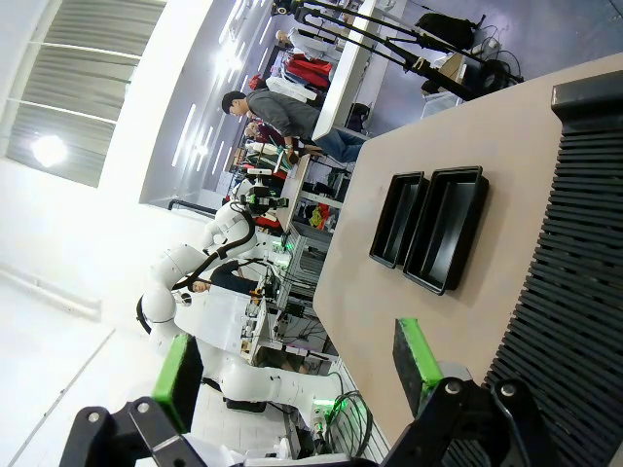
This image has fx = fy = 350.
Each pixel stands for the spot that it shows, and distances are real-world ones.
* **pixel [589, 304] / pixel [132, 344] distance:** 4.84 m
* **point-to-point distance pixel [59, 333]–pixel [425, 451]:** 4.85 m
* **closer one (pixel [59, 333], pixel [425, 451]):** Pixel [425, 451]
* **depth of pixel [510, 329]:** 0.33 m
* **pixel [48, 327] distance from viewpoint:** 3.50 m
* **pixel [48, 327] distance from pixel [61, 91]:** 3.22 m
